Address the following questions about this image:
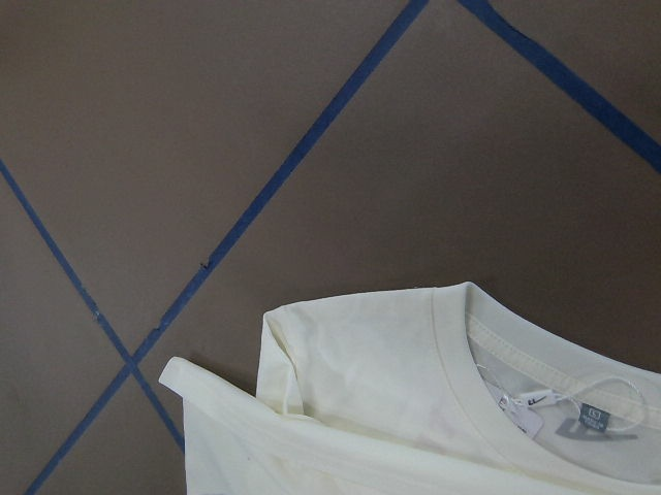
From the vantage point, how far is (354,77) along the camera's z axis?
31.3 centimetres

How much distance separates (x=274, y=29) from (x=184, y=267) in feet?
0.643

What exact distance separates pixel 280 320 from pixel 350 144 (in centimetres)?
13.2

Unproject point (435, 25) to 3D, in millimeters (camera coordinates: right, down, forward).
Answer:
(62, -133, 287)

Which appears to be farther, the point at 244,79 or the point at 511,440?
the point at 244,79

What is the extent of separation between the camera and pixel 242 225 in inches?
14.19

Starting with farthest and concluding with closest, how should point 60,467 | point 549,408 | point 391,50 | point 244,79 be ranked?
point 60,467, point 244,79, point 391,50, point 549,408

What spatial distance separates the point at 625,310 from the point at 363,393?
16.4 cm

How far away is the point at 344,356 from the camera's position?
32.0 centimetres

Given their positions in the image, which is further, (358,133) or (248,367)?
(248,367)

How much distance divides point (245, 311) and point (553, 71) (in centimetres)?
25.8

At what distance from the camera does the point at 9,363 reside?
52.1 cm

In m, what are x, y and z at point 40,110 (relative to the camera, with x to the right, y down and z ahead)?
(-0.287, -0.133, 0.469)

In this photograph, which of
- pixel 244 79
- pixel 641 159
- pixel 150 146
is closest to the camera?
pixel 641 159

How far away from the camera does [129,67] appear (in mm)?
409

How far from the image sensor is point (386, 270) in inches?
12.21

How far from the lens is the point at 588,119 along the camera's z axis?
9.97 inches

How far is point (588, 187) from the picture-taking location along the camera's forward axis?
255mm

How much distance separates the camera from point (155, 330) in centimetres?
41.0

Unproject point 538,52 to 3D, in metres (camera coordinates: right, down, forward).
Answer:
(0.114, -0.107, 0.262)

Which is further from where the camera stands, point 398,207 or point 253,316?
point 253,316

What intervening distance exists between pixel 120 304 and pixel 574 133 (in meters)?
0.381
